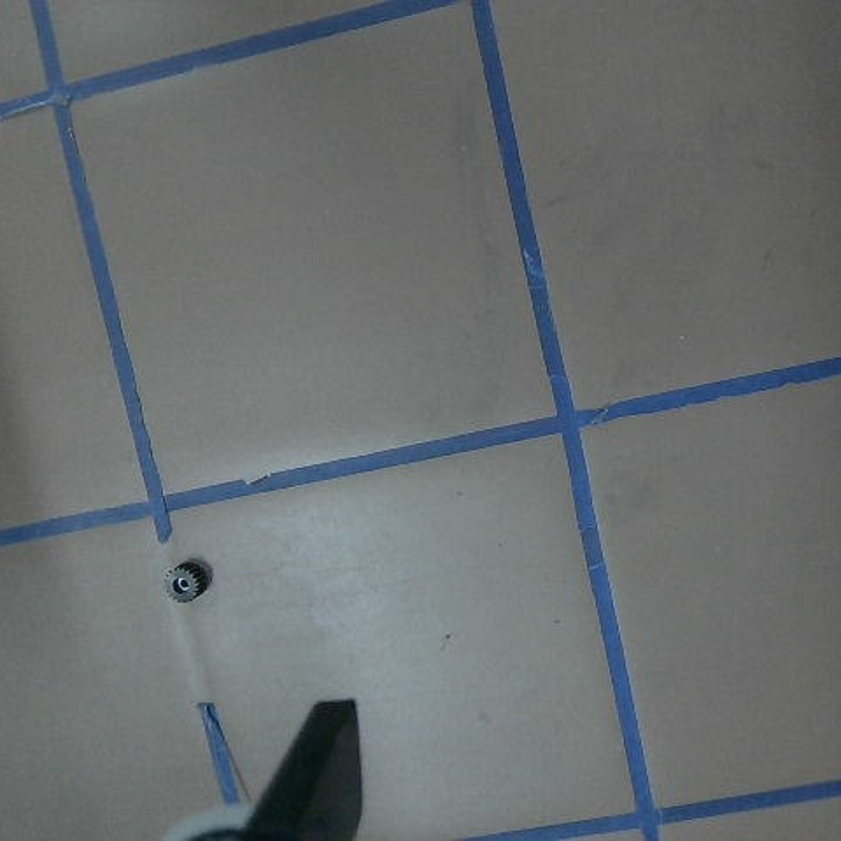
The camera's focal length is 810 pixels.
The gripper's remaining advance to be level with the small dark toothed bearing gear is 31 cm.
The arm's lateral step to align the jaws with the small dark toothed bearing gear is 22 cm left.
